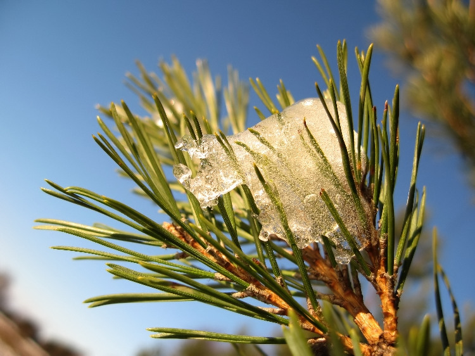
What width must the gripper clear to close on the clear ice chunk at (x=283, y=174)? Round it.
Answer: 5cm
